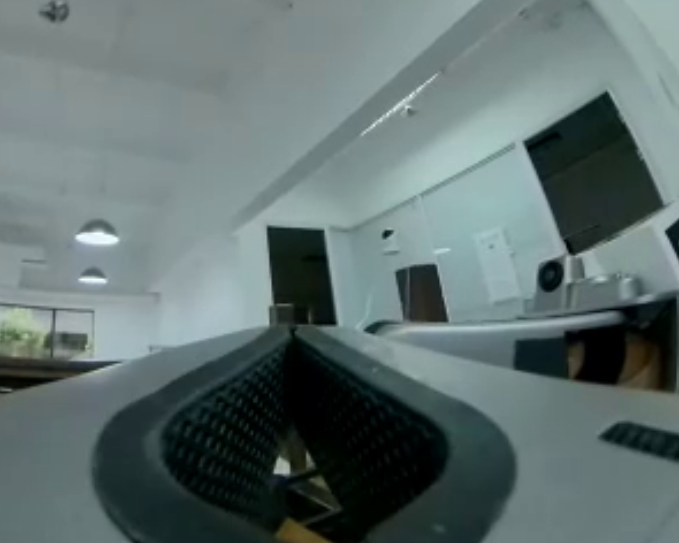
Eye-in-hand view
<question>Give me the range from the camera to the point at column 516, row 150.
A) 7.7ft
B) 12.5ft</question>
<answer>B</answer>
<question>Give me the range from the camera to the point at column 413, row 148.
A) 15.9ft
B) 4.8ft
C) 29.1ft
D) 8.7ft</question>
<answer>A</answer>
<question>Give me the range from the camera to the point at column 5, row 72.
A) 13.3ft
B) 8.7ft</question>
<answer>B</answer>
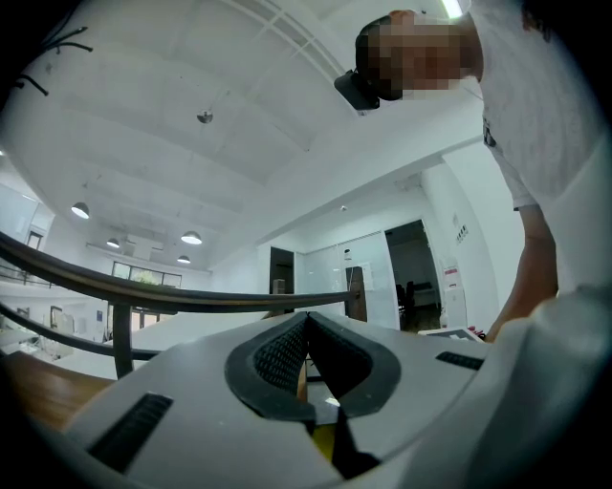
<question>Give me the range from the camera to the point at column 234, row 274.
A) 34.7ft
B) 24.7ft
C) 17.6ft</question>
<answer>C</answer>
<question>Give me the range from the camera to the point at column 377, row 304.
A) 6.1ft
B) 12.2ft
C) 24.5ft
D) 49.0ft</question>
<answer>B</answer>
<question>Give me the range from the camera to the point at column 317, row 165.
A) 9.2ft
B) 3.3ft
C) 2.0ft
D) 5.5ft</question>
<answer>A</answer>
